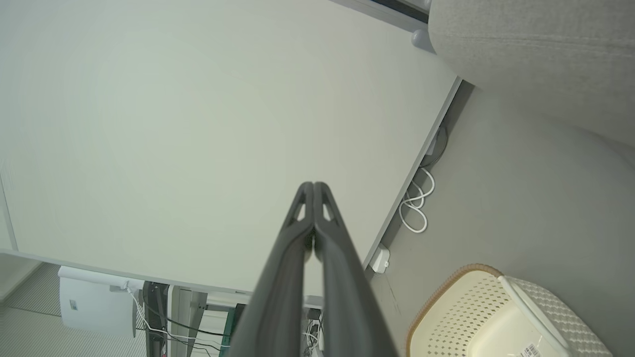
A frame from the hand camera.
Distance from camera to the spot at [246, 267] minus distance to the spot at [320, 162]: what is it? -> Roughly 150 mm.
What depth would a depth sensor at the camera report for the spot at [516, 192]? -> Roughly 500 mm.
When you look at this photo, can you tell me which of the two, the spot at [125, 29] or the spot at [65, 267], is positioned farther away from the camera that took it? -> The spot at [65, 267].
Say the depth of the spot at [543, 196]. -> Roughly 447 mm.
